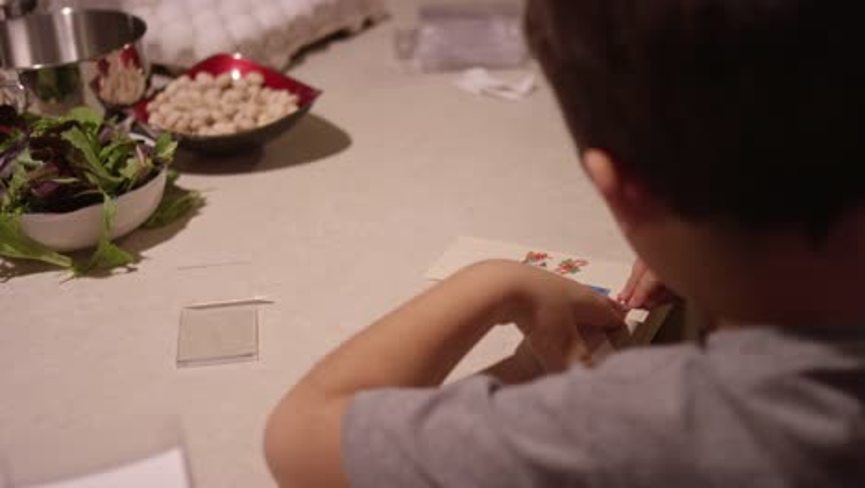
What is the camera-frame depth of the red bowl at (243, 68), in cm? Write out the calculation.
Edge pixels: (134, 109), (320, 92)
Physical size across the view ≈ 23.5 cm
Size in pixels = √((320 - 134)² + (109 - 92)²) = 187 px
Focal length ≈ 990 px
Distance from the camera = focal length × physical size / size in pixels = 990 × 23.5 / 187 = 124.4 cm
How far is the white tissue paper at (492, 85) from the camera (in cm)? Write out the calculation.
Edge pixels: (455, 80), (536, 86)
Physical size across the view ≈ 11.9 cm
Size in pixels = √((536 - 455)² + (86 - 80)²) = 81 px
Distance from the camera = focal length × physical size / size in pixels = 990 × 11.9 / 81 = 145.4 cm
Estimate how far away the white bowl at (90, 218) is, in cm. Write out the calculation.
Edge pixels: (23, 231), (166, 186)
Physical size across the view ≈ 15.2 cm
Size in pixels = √((166 - 23)² + (231 - 186)²) = 150 px
Distance from the camera = focal length × physical size / size in pixels = 990 × 15.2 / 150 = 100.3 cm
